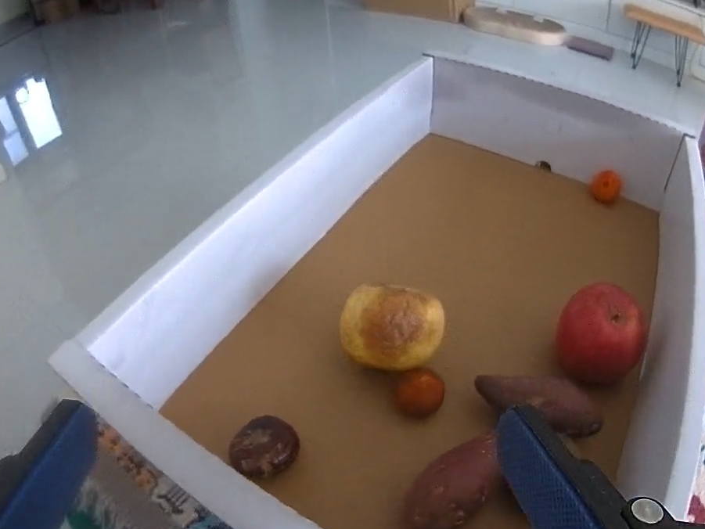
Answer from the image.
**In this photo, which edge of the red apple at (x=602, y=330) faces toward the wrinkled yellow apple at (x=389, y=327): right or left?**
left

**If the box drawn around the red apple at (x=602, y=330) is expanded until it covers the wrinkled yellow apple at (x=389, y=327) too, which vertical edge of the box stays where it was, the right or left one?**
right

